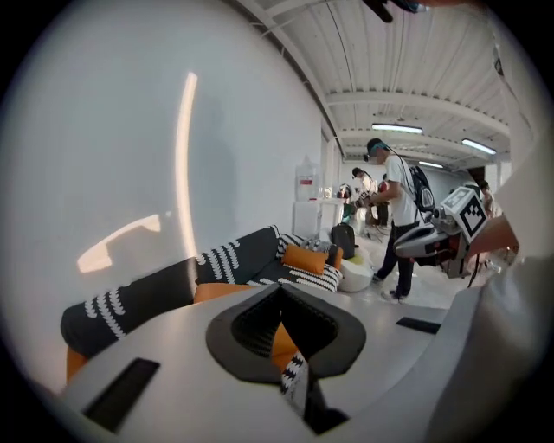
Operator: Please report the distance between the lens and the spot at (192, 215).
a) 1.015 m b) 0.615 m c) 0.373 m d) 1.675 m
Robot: b
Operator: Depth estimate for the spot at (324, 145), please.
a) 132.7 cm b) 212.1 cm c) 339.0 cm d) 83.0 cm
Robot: c
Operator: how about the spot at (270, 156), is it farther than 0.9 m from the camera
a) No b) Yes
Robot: b
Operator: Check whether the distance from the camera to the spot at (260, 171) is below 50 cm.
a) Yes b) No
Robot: b
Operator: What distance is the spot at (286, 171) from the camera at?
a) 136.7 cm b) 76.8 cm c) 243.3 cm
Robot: a
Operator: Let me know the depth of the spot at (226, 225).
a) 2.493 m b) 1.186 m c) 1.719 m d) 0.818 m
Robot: d
